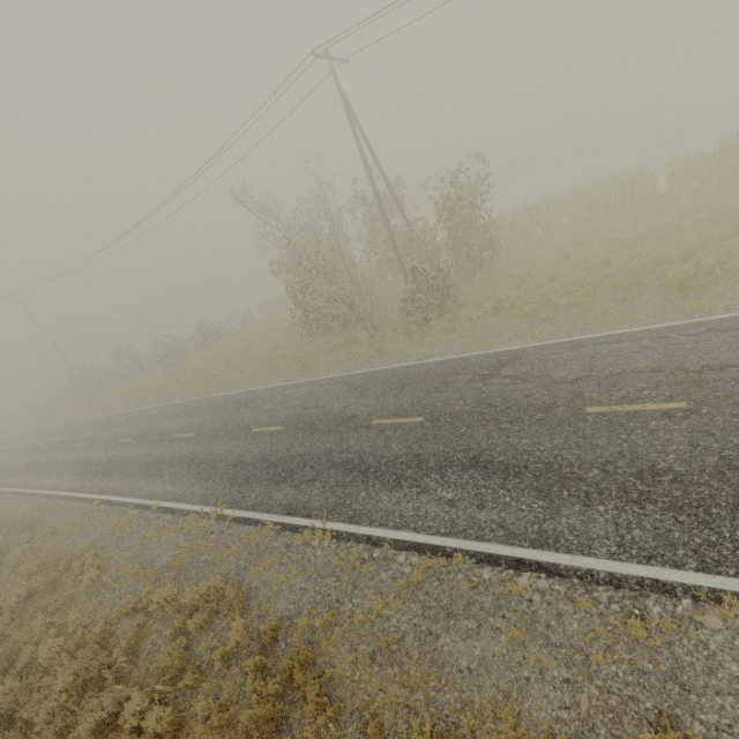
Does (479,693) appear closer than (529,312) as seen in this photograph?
Yes

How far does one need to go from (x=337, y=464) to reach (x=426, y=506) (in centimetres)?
333

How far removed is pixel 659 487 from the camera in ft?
20.5

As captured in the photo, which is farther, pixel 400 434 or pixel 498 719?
pixel 400 434

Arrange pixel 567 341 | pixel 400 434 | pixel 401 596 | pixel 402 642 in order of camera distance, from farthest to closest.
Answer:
1. pixel 567 341
2. pixel 400 434
3. pixel 401 596
4. pixel 402 642

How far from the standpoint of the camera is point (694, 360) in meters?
8.32

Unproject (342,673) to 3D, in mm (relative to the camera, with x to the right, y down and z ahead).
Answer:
(-443, 4973, 6039)

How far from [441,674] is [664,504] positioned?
14.6 ft

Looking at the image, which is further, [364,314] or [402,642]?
[364,314]

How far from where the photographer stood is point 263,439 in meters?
13.8

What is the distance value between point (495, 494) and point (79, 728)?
29.4 ft

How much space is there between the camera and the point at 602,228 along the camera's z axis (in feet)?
58.2

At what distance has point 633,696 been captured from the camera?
4.50 metres

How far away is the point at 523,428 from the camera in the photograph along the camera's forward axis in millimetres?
8688

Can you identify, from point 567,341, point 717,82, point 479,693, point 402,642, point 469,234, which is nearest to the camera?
point 479,693

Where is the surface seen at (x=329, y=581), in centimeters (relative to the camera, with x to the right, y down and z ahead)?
(-83, 440, 768)

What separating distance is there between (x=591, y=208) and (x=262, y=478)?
23.4m

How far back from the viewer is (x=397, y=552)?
7.57 meters

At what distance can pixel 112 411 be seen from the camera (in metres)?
28.8

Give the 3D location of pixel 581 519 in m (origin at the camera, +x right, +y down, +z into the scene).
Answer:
(3.67, 2.59, 6.40)

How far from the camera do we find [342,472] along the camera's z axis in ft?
33.4

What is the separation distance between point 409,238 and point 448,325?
26.3 ft

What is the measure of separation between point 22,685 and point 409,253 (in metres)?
21.1
